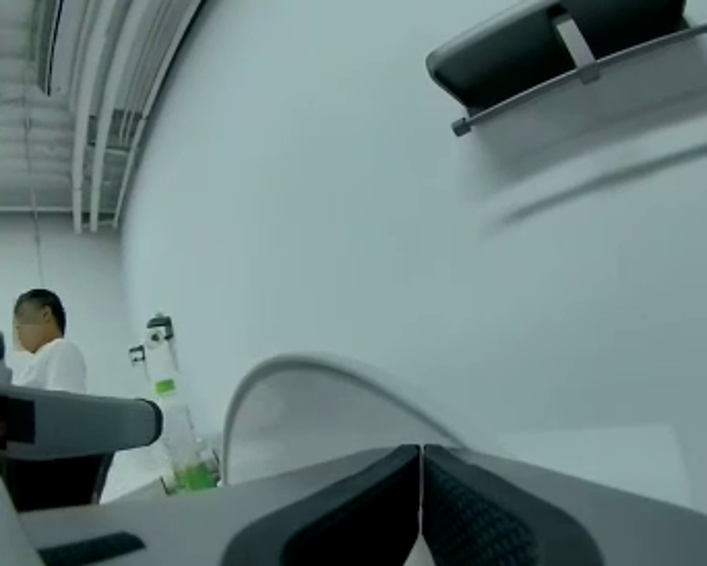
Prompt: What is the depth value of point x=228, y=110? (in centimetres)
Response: about 89.8 cm

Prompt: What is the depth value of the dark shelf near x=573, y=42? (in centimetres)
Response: about 18.5 cm

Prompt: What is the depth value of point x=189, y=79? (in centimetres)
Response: about 130.1 cm

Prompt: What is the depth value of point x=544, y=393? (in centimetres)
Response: about 29.1 cm

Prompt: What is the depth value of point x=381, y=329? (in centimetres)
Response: about 46.4 cm

